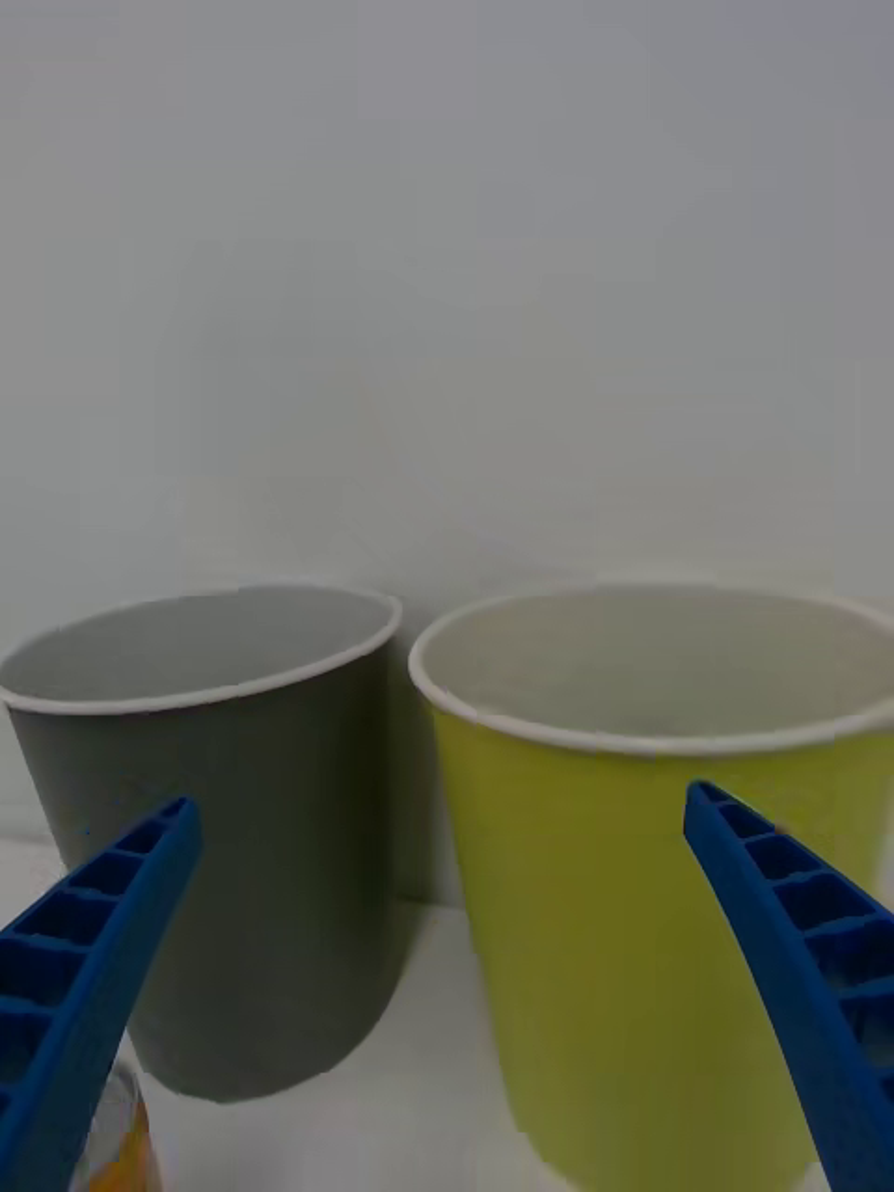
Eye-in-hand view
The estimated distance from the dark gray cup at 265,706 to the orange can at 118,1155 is 6.0 inches.
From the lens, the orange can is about 8.3 inches away.
